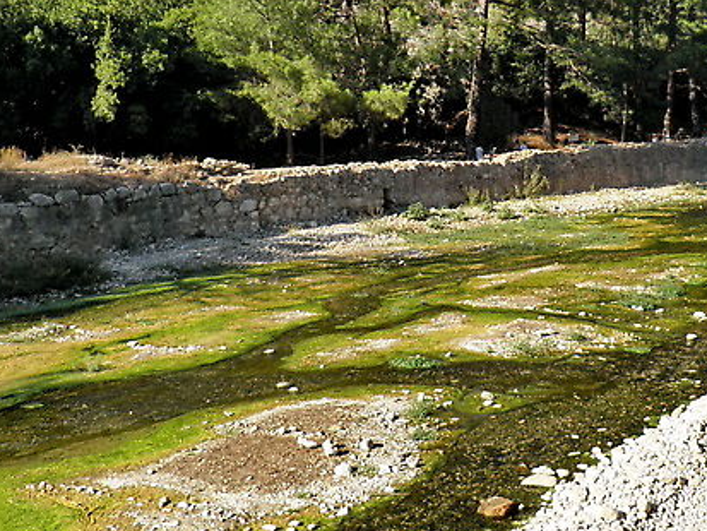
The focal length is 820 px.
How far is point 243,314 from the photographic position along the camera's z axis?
438 inches

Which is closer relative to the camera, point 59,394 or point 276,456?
point 276,456

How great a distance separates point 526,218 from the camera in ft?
64.0

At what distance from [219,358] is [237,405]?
5.28 ft

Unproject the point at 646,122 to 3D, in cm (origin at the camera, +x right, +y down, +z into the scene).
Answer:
(1299, -630, 3477)

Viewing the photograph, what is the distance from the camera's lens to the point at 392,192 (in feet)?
66.3

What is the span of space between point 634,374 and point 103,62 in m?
17.9

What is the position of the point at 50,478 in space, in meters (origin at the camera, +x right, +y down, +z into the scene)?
(-2.05, 1.44, 6.29)

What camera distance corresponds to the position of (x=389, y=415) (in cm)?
702

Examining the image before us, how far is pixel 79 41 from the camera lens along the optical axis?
22.3 metres

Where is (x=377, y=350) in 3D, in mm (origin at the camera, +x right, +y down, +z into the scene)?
(283, 897, 9083)

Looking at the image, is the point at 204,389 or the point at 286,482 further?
the point at 204,389

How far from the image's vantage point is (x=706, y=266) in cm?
1292

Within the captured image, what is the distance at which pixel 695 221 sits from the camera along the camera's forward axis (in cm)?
1831

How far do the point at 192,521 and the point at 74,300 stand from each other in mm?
7678

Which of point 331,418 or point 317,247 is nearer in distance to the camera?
point 331,418

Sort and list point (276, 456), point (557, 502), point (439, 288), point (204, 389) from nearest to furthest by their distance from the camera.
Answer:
point (557, 502)
point (276, 456)
point (204, 389)
point (439, 288)

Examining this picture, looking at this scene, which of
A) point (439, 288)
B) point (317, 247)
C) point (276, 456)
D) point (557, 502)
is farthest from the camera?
point (317, 247)

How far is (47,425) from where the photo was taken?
292 inches

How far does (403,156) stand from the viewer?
26281mm

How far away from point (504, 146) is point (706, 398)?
925 inches

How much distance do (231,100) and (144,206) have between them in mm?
7387

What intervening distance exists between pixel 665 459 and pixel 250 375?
431 cm
